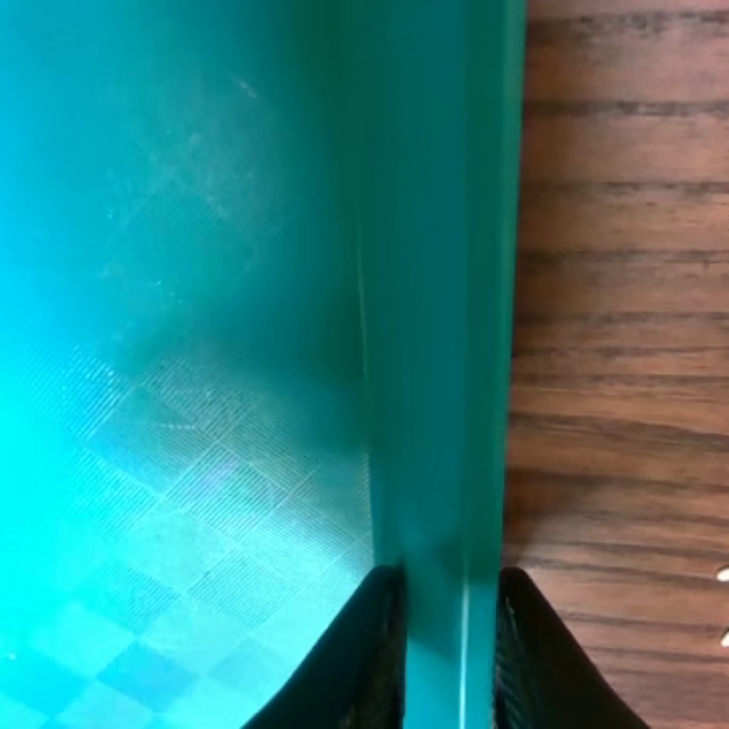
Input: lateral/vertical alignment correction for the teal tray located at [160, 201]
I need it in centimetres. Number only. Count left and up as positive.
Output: [3.3, 5.6]
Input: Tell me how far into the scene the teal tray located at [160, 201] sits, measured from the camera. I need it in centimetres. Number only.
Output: 7.6
